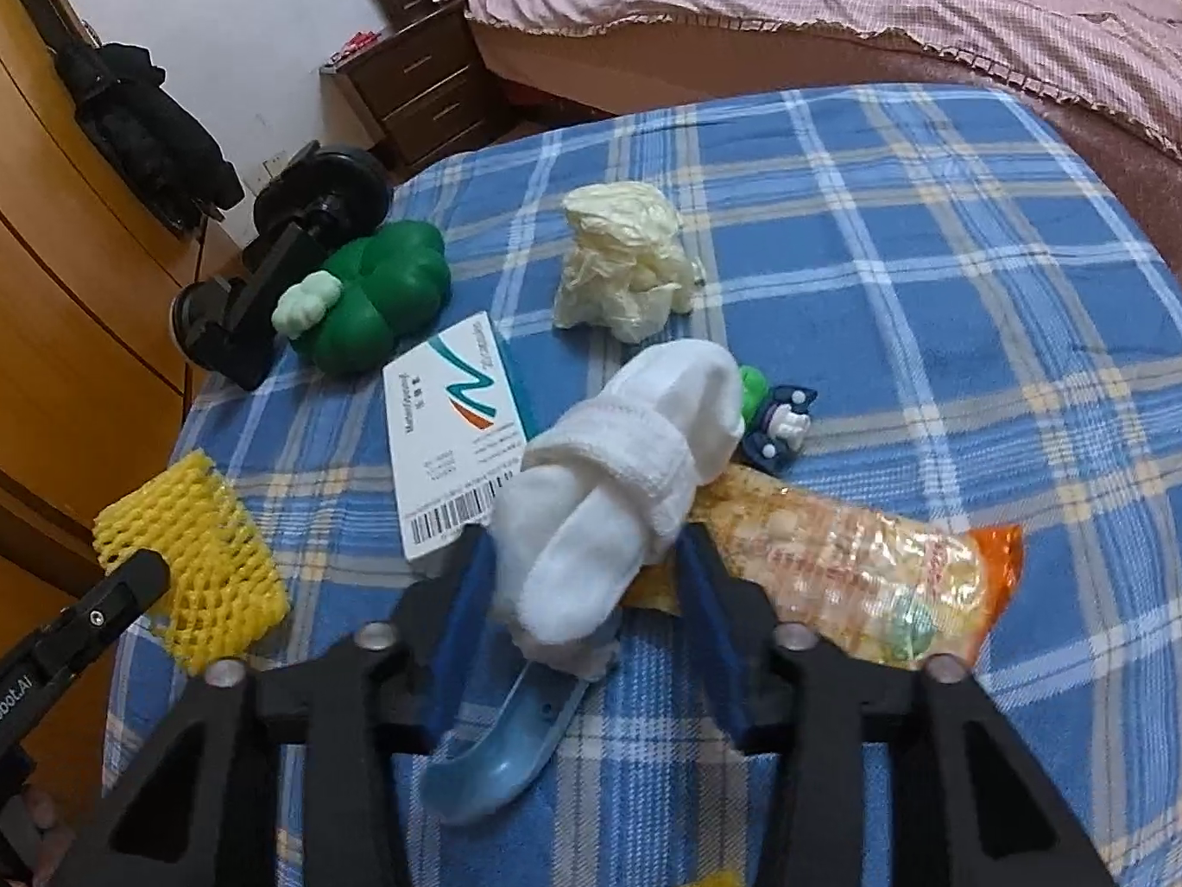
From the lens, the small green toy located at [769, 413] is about 0.146 m away.
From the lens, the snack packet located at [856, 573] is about 0.106 m away.
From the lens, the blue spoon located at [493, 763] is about 0.116 m away.
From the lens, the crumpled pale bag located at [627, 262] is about 0.175 m away.
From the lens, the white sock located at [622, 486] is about 0.110 m away.
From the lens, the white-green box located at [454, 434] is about 0.170 m away.
